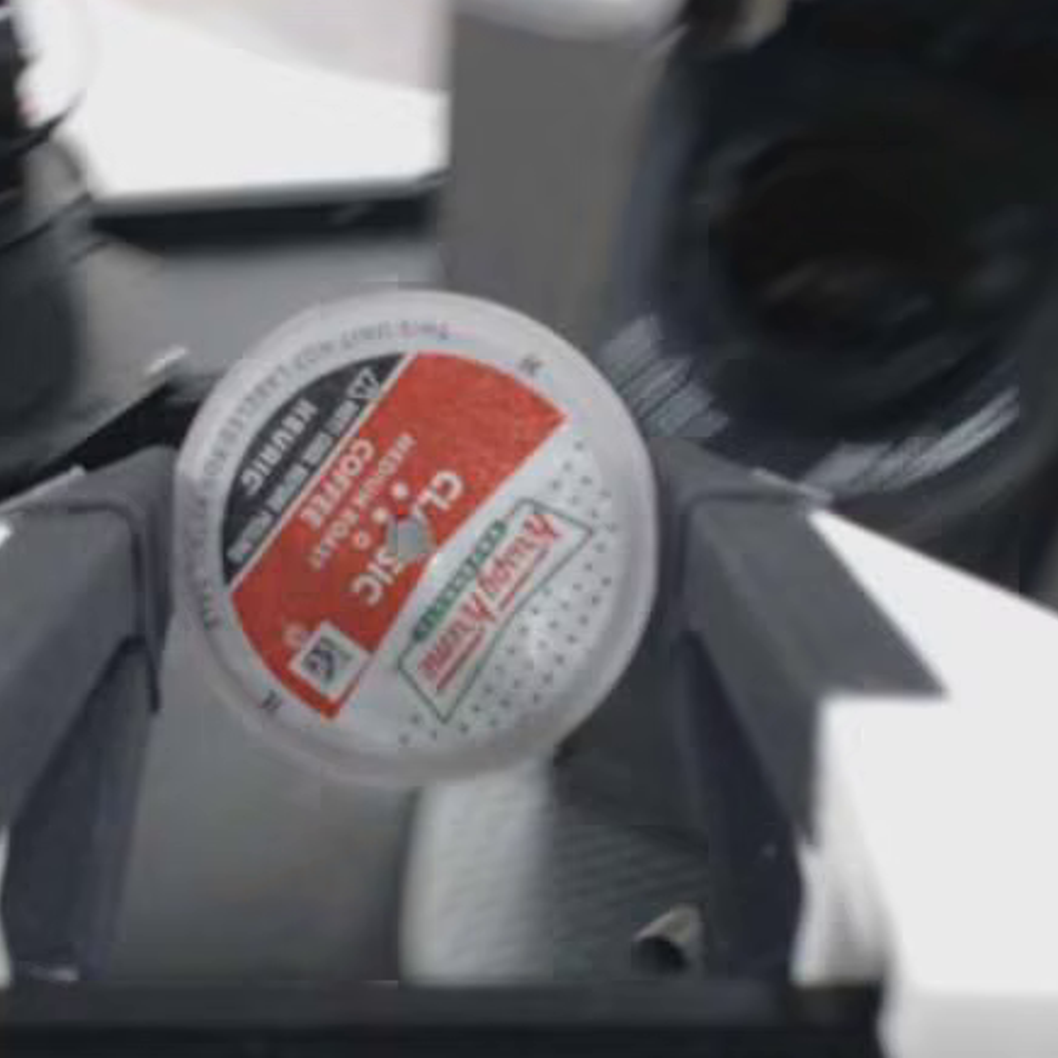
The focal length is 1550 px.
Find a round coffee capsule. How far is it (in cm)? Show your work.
Position in the image: (416, 493)
Edge pixels: (416, 292), (416, 782)
Apparent size = 782 - 292 = 490 px
Real size ~ 3.8 cm
Depth = focal length * real size / apparent size = 1550 * 3.8 / 490 = 12.0 cm
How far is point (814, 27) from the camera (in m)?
0.27
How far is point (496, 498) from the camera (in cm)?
11.8
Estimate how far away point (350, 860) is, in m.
0.50
